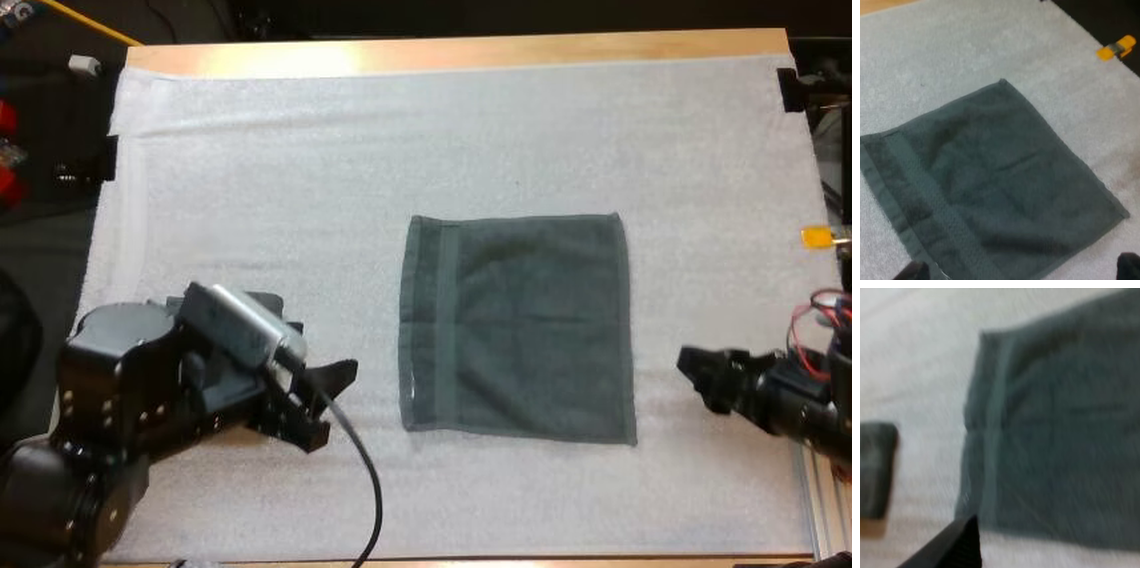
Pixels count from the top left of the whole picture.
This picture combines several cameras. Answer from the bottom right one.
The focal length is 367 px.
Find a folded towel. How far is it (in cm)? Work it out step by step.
Pixel: (872, 469)
Endpoints: (875, 423), (875, 518)
Span in pixels = 518 - 423 = 95 px
Real span ≈ 14.7 cm
Distance from the camera = focal length * real span / span in pixels = 367 * 14.7 / 95 = 56.8 cm
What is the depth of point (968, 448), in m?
0.504
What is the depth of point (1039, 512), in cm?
41.9
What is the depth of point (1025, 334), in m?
0.498
